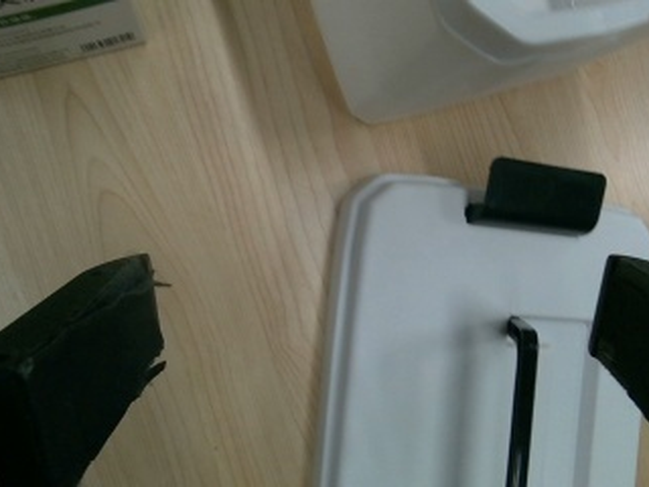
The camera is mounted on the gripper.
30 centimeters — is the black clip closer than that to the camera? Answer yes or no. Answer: yes
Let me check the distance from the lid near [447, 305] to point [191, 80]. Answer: 16.2 centimeters
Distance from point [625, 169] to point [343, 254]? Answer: 19.4 centimeters
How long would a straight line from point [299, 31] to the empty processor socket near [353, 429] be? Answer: not found
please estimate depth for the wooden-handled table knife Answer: no wooden-handled table knife in view
